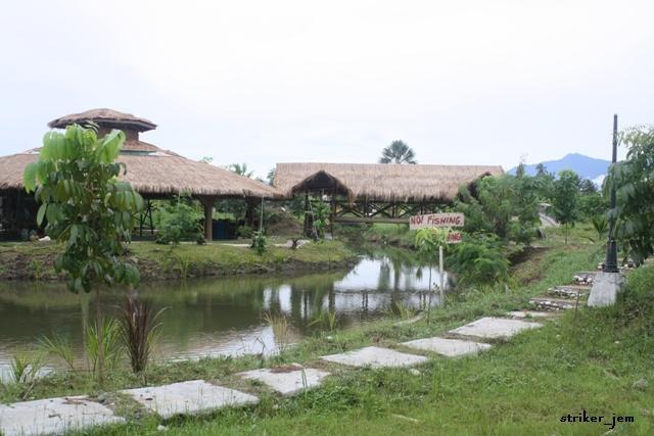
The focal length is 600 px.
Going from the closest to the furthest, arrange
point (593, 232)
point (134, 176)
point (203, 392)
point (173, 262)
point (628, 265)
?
point (203, 392) < point (628, 265) < point (173, 262) < point (134, 176) < point (593, 232)

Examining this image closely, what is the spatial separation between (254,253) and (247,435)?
13423 millimetres

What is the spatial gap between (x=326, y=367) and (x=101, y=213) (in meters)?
1.86

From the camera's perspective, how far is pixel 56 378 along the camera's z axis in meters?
4.53

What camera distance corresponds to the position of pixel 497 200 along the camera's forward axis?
584 inches

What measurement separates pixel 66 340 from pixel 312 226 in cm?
1549

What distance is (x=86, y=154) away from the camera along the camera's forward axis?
391 cm

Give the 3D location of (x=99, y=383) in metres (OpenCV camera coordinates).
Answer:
(-1.57, 1.14, 4.17)

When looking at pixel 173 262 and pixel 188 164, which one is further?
pixel 188 164

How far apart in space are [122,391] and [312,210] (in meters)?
17.2

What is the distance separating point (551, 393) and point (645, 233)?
179cm

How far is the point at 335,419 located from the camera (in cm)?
326

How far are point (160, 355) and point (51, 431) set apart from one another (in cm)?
361

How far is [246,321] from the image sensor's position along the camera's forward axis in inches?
368

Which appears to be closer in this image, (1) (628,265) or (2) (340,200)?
(1) (628,265)

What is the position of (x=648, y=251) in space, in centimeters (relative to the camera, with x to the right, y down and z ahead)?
(257, 27, 482)

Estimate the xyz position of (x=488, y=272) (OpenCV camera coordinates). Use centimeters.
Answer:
(301, 101, 1120)

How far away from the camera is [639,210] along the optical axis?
4723 millimetres

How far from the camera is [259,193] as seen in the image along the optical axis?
19062 millimetres

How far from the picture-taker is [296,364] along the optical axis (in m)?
4.35

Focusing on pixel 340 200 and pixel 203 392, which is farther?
pixel 340 200

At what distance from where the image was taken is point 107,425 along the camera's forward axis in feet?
9.82

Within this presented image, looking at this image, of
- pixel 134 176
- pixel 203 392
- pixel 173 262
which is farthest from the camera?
pixel 134 176
